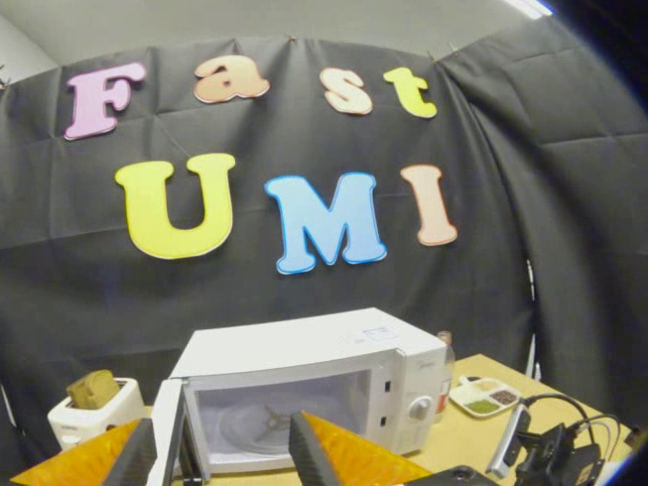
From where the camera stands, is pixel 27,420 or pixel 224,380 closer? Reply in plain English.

Pixel 224,380.

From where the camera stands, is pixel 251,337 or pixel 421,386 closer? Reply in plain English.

Pixel 421,386.

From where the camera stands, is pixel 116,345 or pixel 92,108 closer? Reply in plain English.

Pixel 116,345.

